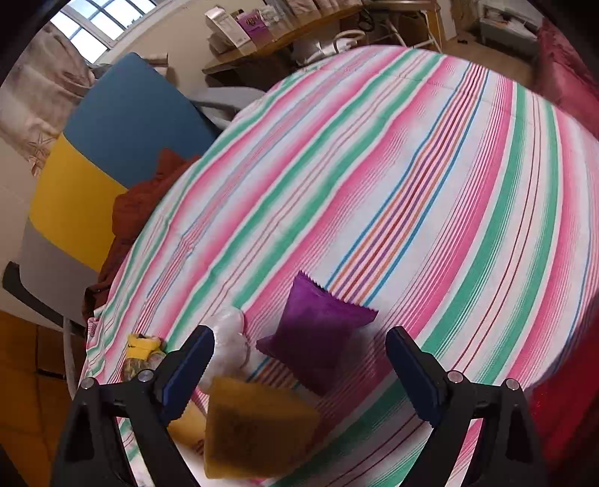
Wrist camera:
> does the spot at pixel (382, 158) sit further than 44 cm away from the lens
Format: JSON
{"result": false}
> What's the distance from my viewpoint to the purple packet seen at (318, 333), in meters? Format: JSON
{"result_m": 0.133}
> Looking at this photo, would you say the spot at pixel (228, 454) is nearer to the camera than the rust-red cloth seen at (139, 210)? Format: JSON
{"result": true}
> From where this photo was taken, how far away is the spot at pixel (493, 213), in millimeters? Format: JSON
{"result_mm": 122}
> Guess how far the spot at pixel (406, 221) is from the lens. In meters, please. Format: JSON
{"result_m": 0.153}
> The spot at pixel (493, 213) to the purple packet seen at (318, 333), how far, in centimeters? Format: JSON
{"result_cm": 15.5}
